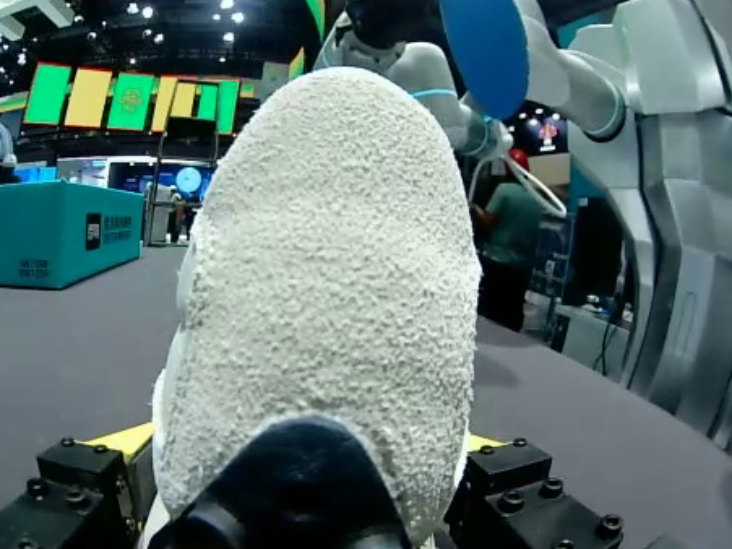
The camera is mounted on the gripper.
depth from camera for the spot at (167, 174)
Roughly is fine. approx. 406 cm
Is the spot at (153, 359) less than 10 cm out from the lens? no
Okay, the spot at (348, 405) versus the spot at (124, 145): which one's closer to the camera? the spot at (348, 405)
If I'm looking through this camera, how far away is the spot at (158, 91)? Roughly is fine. approx. 420 cm
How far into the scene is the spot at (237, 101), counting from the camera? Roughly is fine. approx. 498 cm
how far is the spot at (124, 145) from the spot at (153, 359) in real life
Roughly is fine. approx. 574 cm
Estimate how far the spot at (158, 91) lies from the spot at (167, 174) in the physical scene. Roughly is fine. approx. 167 cm
